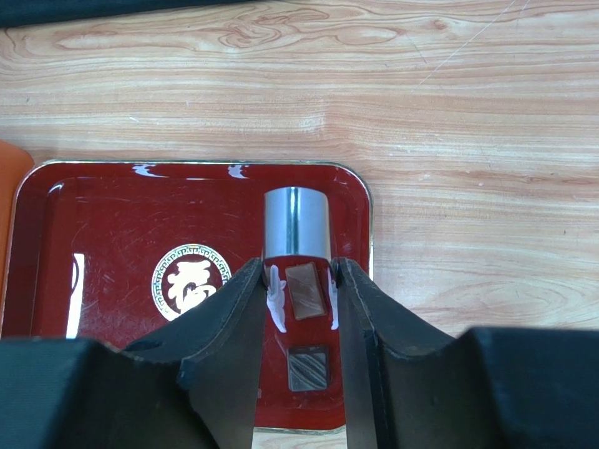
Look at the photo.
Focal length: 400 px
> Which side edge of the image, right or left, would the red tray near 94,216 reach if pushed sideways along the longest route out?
Right
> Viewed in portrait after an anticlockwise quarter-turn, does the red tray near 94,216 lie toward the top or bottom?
Bottom
